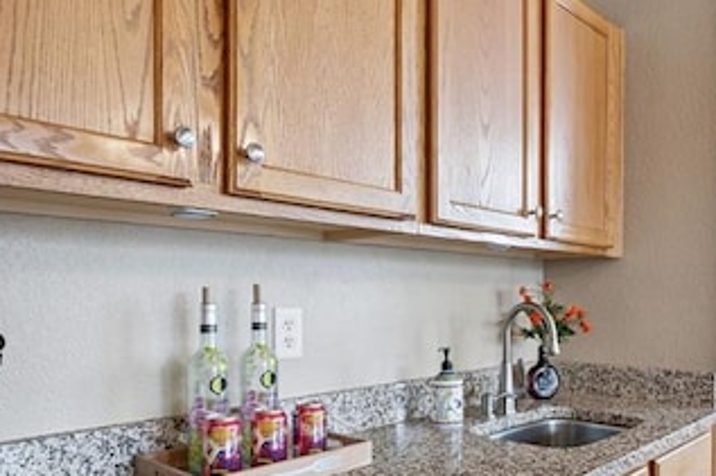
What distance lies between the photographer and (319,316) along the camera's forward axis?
5.25ft

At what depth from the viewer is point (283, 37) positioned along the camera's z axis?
1171 millimetres

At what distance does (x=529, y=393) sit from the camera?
1967 millimetres

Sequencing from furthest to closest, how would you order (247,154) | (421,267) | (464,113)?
(421,267), (464,113), (247,154)

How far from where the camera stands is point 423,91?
1.43 metres

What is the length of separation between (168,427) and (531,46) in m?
1.26

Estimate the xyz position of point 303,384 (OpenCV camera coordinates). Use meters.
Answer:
(-0.12, 0.34, 1.55)

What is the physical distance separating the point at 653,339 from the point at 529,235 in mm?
643

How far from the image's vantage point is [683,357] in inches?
73.7

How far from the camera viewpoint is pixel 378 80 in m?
1.33

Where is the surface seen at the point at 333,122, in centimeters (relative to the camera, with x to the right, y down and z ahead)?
(-4, -20, 123)

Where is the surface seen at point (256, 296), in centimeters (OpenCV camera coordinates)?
(-20, 12, 137)

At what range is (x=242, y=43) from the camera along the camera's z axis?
1.11 meters

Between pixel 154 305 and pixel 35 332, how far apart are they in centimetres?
21

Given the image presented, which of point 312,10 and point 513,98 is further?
point 513,98

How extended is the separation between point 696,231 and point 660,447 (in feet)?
2.43

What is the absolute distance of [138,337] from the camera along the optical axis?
51.4 inches

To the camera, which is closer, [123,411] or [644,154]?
[123,411]

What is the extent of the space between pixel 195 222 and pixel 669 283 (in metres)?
1.41

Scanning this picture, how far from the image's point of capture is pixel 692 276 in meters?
1.88

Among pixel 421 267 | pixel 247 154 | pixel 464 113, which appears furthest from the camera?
pixel 421 267

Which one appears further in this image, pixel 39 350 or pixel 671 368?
pixel 671 368

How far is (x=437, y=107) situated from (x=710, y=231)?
101cm
